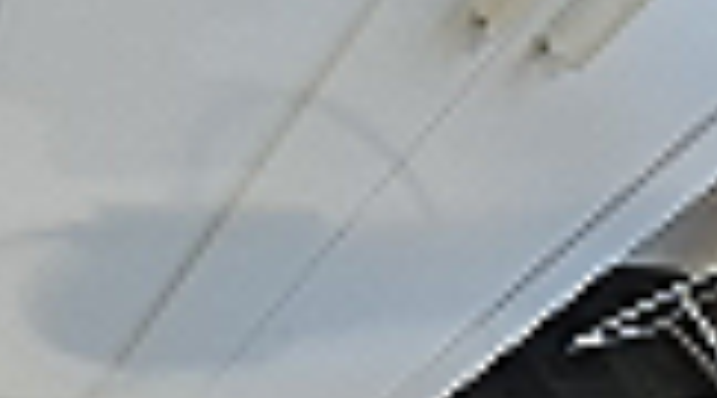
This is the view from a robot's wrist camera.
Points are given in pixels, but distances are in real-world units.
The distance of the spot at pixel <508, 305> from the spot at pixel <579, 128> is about 11 inches.
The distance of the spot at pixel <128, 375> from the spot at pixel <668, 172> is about 20 inches.
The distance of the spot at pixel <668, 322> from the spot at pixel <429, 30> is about 85 inches.
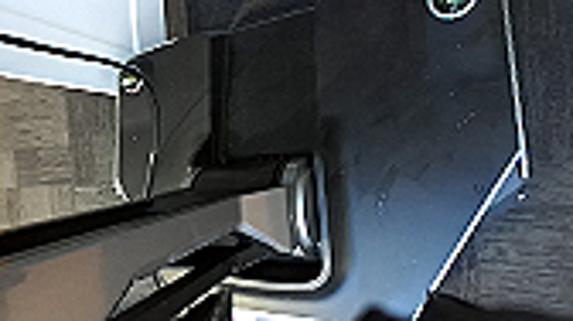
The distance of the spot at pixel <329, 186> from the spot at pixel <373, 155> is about 3 inches.
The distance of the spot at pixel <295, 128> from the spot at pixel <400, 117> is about 6 inches.
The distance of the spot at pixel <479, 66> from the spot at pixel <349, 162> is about 8 inches.
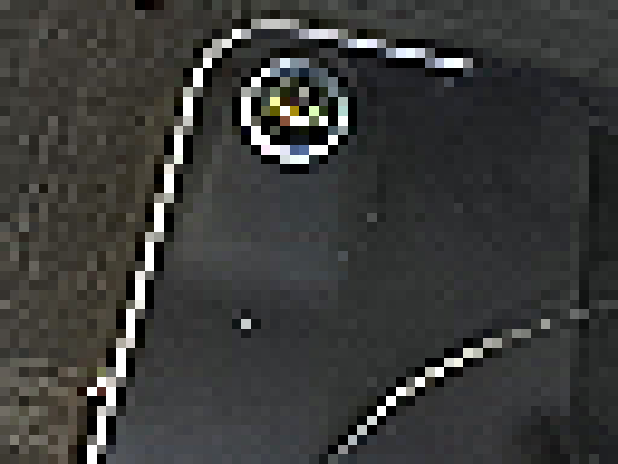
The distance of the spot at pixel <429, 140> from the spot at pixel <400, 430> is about 6 inches.
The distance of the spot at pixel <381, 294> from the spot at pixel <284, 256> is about 2 inches.
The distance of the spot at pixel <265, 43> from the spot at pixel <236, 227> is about 4 inches.
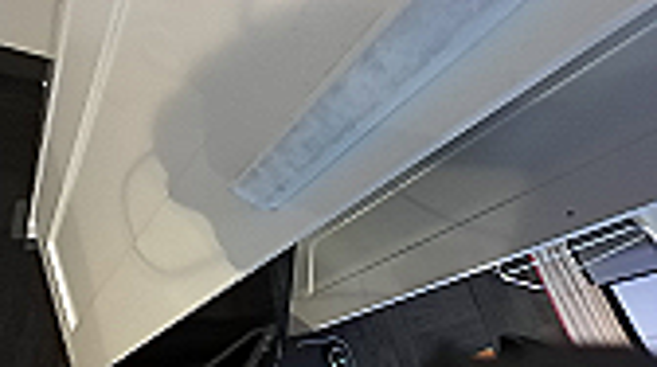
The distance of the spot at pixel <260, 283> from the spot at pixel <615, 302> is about 137 inches.
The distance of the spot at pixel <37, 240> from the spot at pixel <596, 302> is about 149 inches.
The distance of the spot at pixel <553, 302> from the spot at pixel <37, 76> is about 121 inches.
